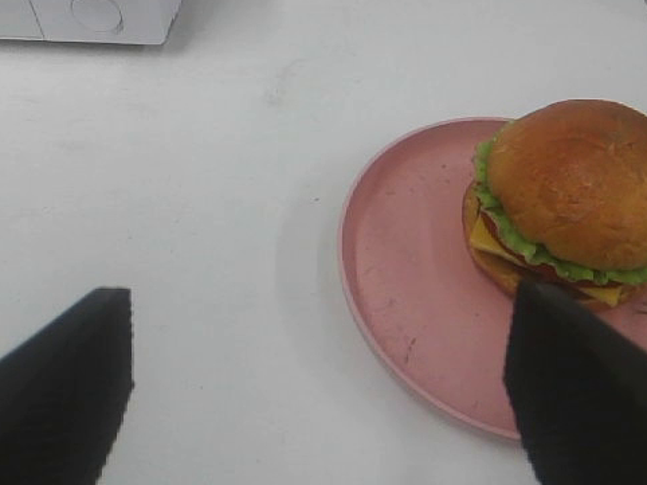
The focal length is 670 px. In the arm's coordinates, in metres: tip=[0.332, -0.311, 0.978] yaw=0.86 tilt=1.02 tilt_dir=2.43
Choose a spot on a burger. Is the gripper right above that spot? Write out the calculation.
Burger: at (588, 200)
Going straight down, the gripper lands: below the picture
Error right in the picture ≈ 0.132 m
Error up in the picture ≈ 0.129 m
Picture right, in the arm's axes = (cos(yaw), sin(yaw)) = (cos(0.86), sin(0.86)) = (0.652, 0.758)
Picture up, in the arm's axes = (-sin(yaw), cos(yaw)) = (-0.758, 0.652)
Move = error right × picture right + error up × picture up = 0.132 × (0.652, 0.758) + 0.129 × (-0.758, 0.652) = (-0.012, 0.184) m
Goal = tip + move = (0.332, -0.311) + (-0.012, 0.184) = (0.320, -0.127) m
Length of the move = √((-0.012)² + 0.184²) = 0.184 m
Lined up (within 0.02 m)? 0.184 ≥ 0.02, so no
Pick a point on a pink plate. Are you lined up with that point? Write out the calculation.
Pink plate: at (416, 280)
Going straight down, the gripper lands: below the picture
Error right in the picture ≈ 0.064 m
Error up in the picture ≈ 0.134 m
Picture right, in the arm's axes = (cos(yaw), sin(yaw)) = (cos(0.86), sin(0.86)) = (0.652, 0.758)
Picture up, in the arm's axes = (-sin(yaw), cos(yaw)) = (-0.758, 0.652)
Move = error right × picture right + error up × picture up = 0.064 × (0.652, 0.758) + 0.134 × (-0.758, 0.652) = (-0.060, 0.136) m
Goal = tip + move = (0.332, -0.311) + (-0.060, 0.136) = (0.272, -0.175) m
Length of the move = √((-0.060)² + 0.136²) = 0.149 m
Lined up (within 0.02 m)? 0.149 ≥ 0.02, so no
